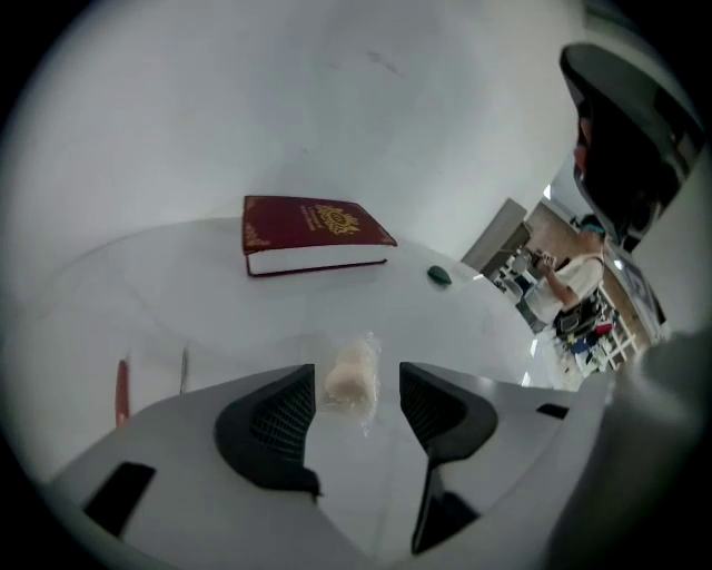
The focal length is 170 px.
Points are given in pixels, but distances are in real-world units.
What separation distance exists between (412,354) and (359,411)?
9.1 centimetres

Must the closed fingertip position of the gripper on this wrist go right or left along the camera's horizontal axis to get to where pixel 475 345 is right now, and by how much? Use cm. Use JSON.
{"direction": "right", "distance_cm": 18.8}

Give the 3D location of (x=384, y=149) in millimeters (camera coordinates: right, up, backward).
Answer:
(56, 264, -275)

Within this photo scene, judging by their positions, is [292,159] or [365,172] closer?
[292,159]

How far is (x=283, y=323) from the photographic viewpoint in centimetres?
16.5

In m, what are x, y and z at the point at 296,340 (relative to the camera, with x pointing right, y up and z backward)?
(-0.059, -0.056, -0.159)

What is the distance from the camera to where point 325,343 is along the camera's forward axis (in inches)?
6.54

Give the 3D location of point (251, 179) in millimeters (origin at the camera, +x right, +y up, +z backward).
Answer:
(-167, 169, -220)

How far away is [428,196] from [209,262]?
0.518 meters

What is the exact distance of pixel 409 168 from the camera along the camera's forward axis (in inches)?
13.06

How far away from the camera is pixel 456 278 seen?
0.351 metres

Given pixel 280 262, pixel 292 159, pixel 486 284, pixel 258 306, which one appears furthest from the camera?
pixel 486 284

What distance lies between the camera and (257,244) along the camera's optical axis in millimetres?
164

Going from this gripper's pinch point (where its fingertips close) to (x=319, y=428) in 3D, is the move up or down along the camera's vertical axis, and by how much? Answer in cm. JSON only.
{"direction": "down", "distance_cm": 6.6}

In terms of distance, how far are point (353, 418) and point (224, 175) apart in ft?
1.170

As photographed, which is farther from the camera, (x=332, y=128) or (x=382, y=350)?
(x=332, y=128)

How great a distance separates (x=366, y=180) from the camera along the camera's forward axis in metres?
0.314

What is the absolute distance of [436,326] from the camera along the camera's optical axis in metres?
0.232

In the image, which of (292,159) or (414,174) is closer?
(292,159)

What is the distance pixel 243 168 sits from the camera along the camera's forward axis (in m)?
0.200

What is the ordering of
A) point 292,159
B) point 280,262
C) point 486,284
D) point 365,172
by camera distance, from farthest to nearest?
point 486,284 > point 365,172 > point 292,159 > point 280,262

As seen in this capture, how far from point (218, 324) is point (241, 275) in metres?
0.068

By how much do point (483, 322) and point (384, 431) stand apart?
0.920ft

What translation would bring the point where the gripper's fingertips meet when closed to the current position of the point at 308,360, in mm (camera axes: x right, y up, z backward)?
(-53, -19, -40)

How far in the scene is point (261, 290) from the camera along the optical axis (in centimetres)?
18.1

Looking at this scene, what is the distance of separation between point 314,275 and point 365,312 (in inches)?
3.28

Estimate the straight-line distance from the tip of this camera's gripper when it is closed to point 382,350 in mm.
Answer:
77
